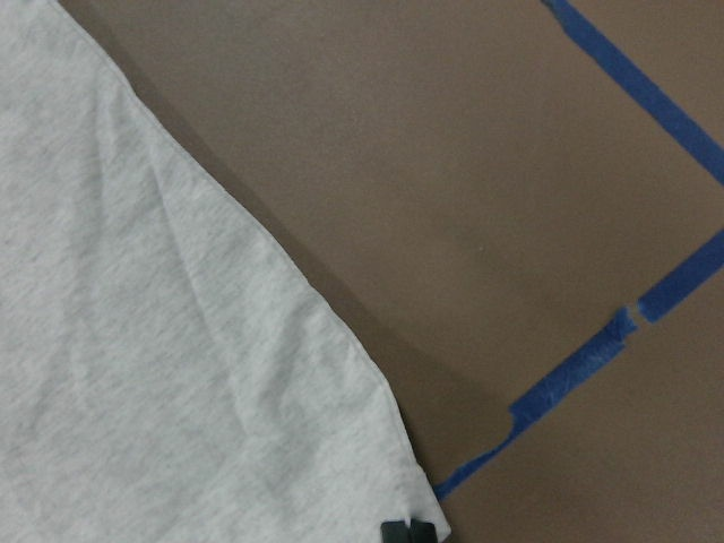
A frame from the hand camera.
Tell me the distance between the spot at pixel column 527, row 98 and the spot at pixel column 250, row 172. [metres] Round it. 0.12 m.
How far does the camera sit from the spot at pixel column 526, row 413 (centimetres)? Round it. 19 cm.
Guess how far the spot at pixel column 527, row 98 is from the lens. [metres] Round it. 0.21 m.
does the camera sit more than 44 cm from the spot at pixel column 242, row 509 No.
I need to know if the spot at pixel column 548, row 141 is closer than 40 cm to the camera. Yes.
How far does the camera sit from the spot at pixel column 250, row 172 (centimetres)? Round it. 22 cm.
